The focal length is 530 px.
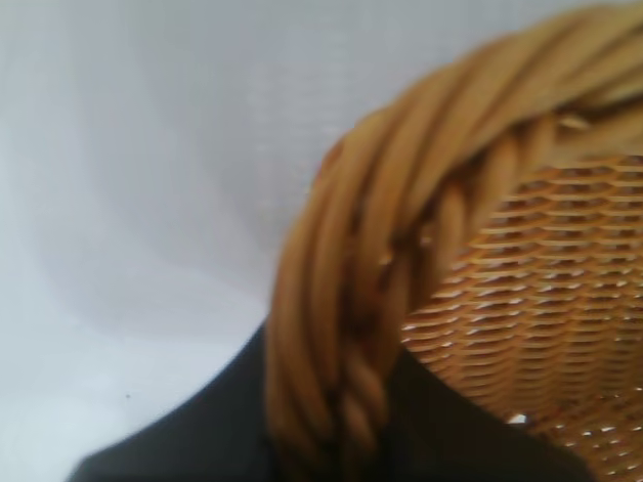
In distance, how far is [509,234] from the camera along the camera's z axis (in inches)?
6.64

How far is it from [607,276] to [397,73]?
0.11 m

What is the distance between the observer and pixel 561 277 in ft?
0.60

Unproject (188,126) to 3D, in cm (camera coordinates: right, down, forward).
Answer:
(-5.0, -4.3, 19.8)

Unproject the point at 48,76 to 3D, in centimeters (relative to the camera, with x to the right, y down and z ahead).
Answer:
(-9.2, -5.6, 17.9)

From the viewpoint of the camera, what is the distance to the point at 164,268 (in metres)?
0.22

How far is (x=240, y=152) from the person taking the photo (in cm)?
20.8

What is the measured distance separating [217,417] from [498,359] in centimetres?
14.3

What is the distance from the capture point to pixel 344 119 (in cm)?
21.3

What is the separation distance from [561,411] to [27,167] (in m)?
0.22

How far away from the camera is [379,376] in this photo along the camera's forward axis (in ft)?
0.28

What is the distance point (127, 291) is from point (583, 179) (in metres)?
0.17

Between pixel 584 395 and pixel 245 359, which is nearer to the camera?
pixel 245 359

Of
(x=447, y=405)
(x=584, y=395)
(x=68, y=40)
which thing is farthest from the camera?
(x=584, y=395)

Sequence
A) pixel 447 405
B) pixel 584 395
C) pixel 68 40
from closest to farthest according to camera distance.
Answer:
1. pixel 447 405
2. pixel 68 40
3. pixel 584 395

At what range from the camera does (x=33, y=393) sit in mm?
222

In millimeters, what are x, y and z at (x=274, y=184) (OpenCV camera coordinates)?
(-19, -23, 216)

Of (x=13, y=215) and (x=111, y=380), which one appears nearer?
(x=13, y=215)

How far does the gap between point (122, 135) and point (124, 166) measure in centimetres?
1.1

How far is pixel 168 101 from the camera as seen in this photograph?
19.3 centimetres

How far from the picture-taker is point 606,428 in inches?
8.13

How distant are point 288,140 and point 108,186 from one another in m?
0.07

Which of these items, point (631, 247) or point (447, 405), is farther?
point (631, 247)
